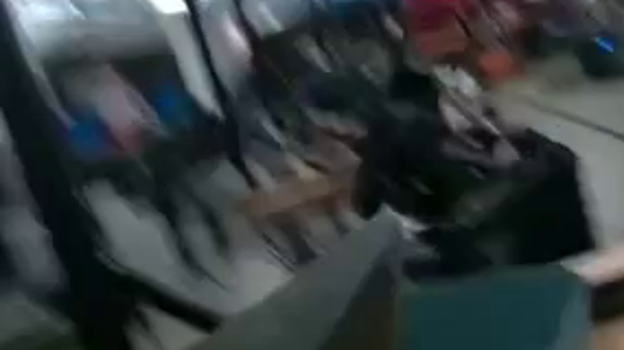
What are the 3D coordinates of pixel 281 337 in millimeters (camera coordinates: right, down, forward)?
(-3, 16, 71)

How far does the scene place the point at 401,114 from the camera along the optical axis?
0.613m

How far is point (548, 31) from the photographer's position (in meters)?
4.139

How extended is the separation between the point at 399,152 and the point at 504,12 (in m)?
3.733

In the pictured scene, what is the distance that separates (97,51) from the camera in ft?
10.893

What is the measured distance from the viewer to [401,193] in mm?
735

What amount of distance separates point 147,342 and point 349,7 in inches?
131.89

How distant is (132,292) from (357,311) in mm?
701

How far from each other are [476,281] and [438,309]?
0.154ft

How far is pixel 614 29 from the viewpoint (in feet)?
13.478

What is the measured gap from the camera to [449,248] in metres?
0.732

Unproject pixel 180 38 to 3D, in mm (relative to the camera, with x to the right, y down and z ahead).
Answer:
(-576, -624, 3371)

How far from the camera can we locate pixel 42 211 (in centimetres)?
72.8

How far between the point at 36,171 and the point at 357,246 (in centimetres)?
67.7

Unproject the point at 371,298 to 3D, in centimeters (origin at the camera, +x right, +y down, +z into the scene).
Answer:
(0.8, 1.5, 9.0)

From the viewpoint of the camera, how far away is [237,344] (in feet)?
0.231

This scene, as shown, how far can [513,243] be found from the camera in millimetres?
795
